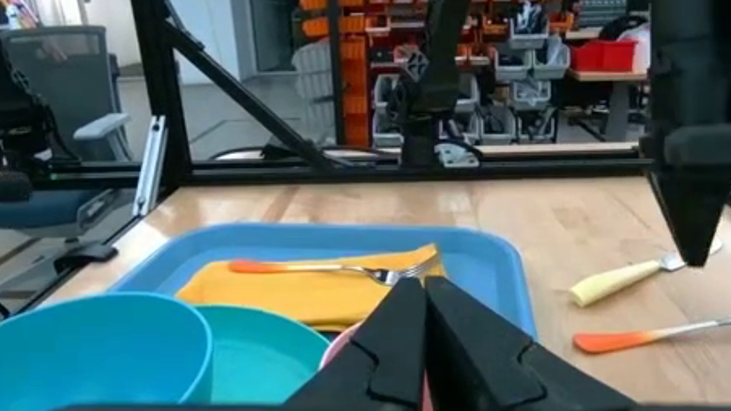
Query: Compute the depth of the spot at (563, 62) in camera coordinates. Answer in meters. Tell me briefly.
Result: It's about 2.17 m away.
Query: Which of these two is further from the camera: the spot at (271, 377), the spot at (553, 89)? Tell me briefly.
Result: The spot at (553, 89) is the farther one.
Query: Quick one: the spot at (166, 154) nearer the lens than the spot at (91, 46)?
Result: Yes.
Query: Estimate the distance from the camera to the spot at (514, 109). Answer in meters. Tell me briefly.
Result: The camera is 2.30 m from the spot at (514, 109).
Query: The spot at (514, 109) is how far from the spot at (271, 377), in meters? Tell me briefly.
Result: About 2.15 m apart.
